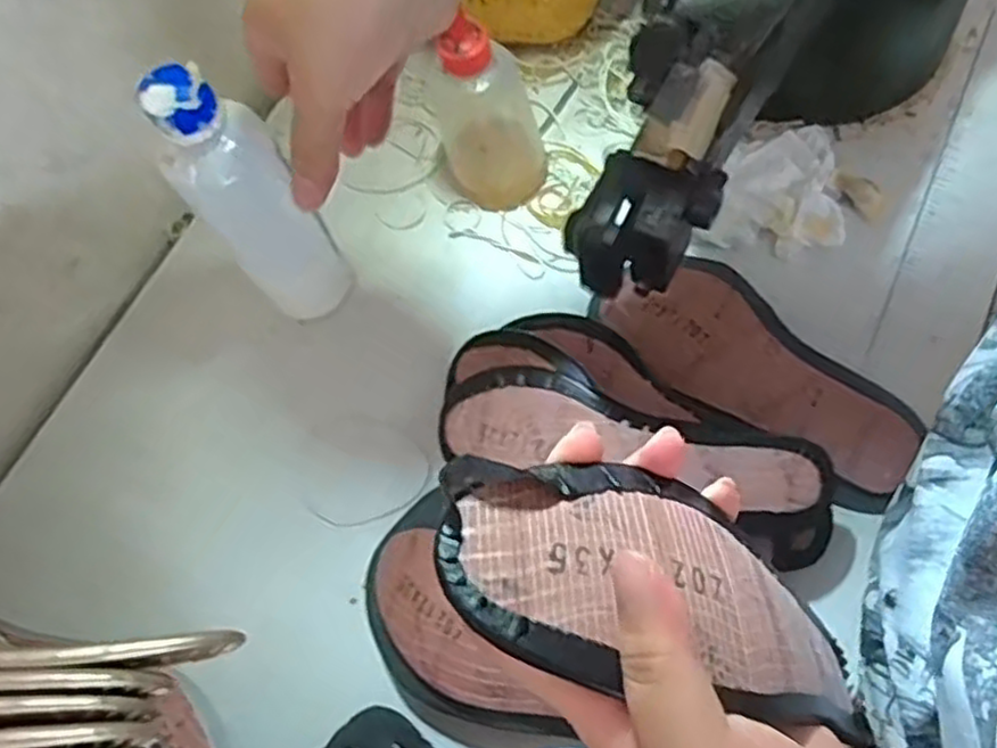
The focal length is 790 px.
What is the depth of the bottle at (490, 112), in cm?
50.5
